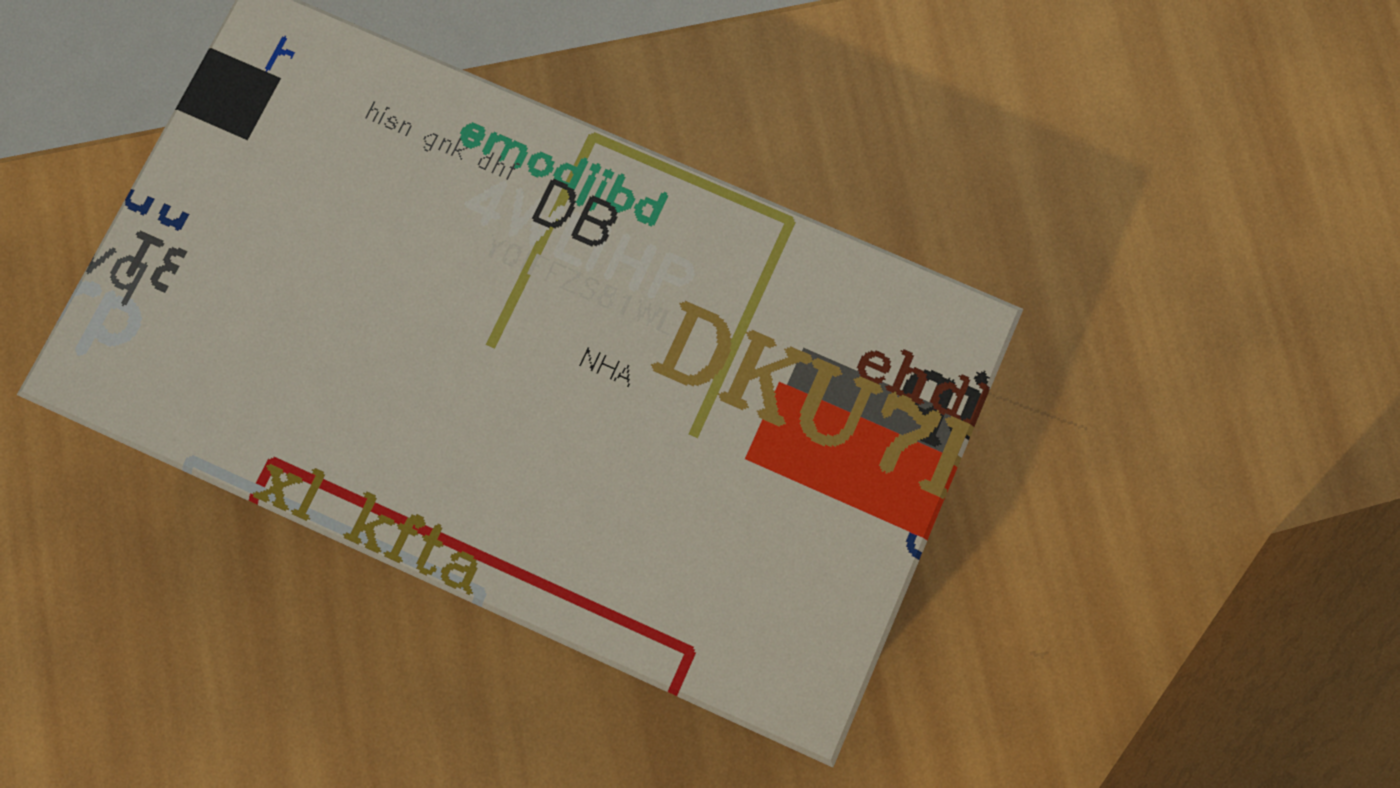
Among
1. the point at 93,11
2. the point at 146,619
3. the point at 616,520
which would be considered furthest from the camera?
the point at 93,11

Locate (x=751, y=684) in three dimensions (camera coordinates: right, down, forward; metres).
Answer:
(0.007, 0.040, 0.200)

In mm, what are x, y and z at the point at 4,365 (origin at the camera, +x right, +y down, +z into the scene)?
(-133, -5, 280)

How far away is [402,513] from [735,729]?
9.1 centimetres

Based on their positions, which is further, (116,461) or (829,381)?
(116,461)

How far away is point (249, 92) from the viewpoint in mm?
217

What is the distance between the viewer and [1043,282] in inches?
11.23

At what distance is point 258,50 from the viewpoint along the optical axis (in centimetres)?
21.9

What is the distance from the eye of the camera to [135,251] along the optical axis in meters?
0.212

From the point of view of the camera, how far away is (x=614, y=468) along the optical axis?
0.677ft

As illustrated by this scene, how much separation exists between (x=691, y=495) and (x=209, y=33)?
2.866 feet

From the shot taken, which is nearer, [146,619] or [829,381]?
[829,381]

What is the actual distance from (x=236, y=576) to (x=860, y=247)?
137 mm

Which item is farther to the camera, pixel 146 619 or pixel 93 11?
pixel 93 11

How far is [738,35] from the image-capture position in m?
0.295

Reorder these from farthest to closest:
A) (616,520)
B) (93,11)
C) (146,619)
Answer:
(93,11) > (146,619) > (616,520)

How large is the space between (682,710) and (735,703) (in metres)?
0.071

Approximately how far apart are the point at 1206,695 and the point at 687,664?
0.325 feet

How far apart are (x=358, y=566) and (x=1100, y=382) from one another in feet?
0.477

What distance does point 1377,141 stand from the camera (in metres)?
0.292

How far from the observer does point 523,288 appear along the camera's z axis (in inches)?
8.33

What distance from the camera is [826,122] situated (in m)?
0.292

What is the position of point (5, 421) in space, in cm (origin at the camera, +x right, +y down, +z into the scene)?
(-13.2, 0.5, 27.8)
